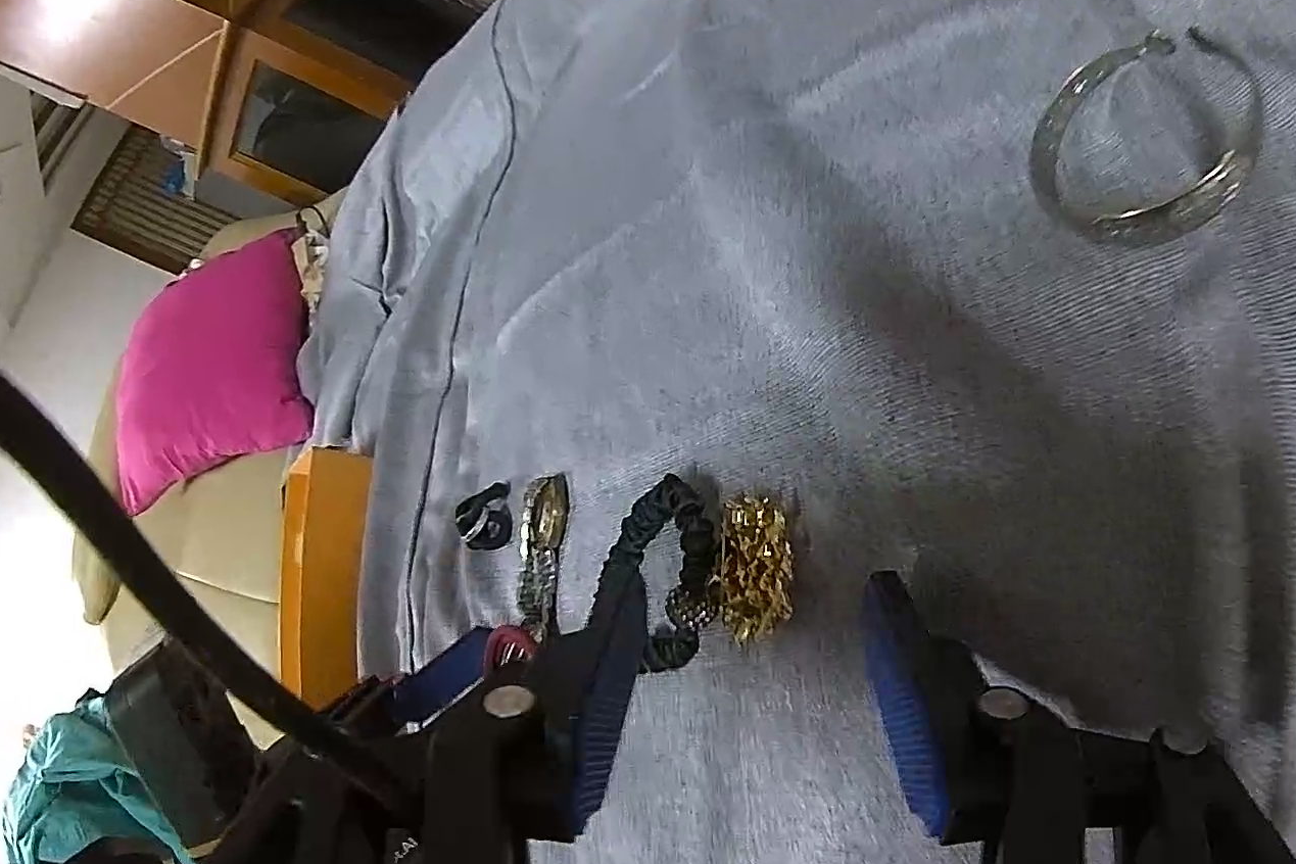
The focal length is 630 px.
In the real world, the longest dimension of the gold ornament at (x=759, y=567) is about 0.04 meters.
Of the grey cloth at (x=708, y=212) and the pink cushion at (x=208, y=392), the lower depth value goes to the grey cloth.
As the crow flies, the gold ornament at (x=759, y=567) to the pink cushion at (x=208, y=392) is 0.85 meters.
